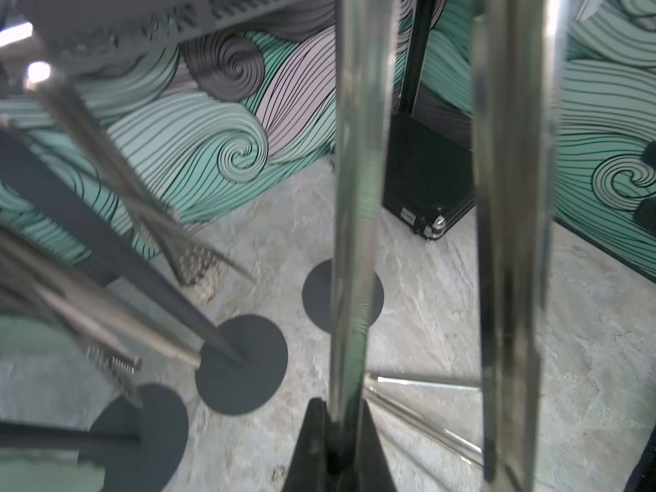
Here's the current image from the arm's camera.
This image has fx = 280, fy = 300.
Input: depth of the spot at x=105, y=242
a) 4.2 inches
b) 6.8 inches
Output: b
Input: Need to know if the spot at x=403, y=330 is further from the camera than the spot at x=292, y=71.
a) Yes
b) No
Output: b
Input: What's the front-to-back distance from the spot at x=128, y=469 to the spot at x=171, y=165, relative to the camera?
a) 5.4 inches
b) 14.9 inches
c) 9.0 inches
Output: a
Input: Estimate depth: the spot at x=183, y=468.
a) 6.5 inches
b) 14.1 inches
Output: b
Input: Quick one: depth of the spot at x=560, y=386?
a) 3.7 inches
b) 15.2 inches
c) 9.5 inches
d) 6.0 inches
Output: b
